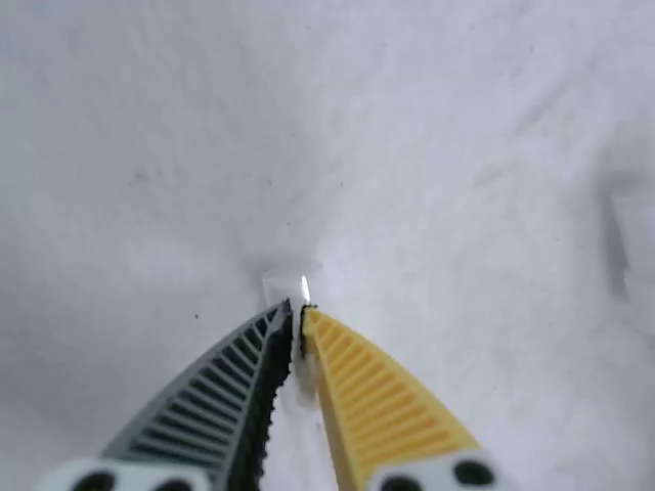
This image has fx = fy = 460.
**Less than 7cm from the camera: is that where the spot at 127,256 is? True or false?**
false

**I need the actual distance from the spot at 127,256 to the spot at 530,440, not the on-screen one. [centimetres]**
13.8

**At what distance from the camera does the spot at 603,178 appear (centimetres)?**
13.1

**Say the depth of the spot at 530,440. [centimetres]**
15.1

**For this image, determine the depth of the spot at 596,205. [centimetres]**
13.3

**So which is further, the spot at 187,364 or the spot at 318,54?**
spot at 187,364

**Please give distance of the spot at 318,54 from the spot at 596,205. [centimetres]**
8.8

